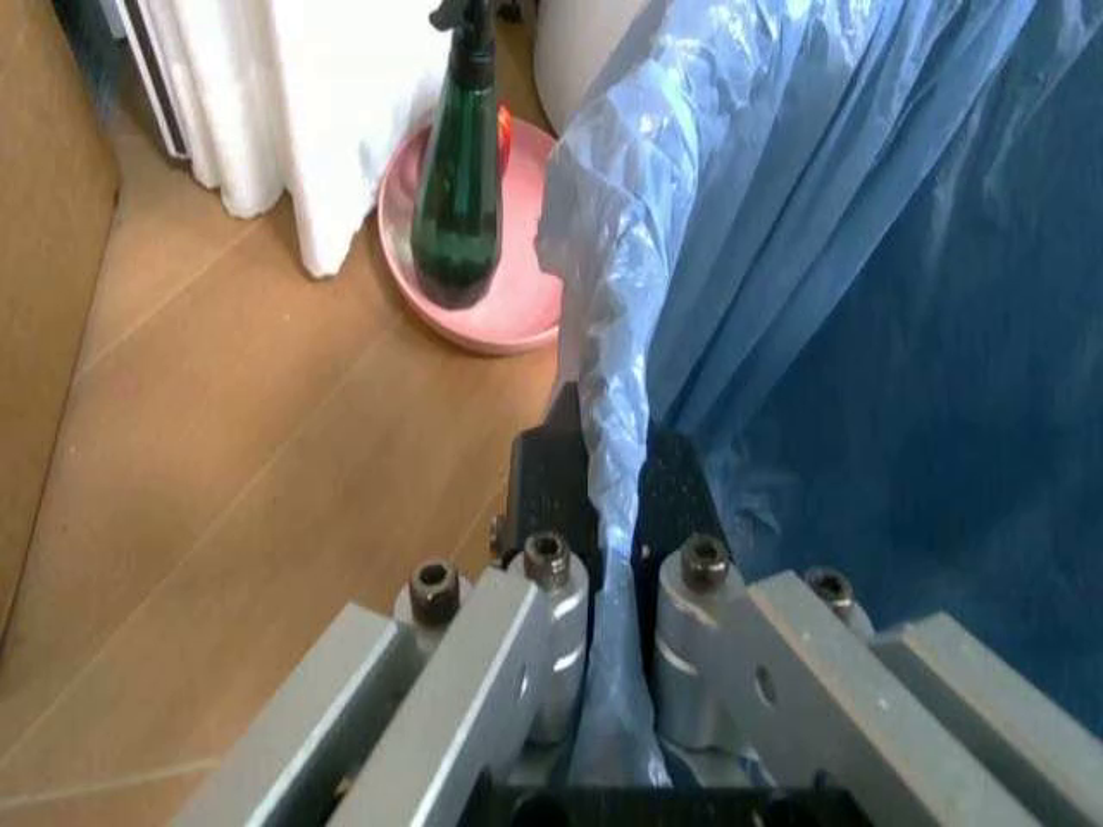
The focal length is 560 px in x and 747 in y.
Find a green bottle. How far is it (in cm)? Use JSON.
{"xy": [457, 216], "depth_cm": 44.1}
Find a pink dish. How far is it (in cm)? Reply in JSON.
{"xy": [514, 319], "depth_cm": 51.2}
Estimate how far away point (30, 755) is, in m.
0.335
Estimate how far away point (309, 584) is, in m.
0.398
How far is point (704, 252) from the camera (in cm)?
17.4
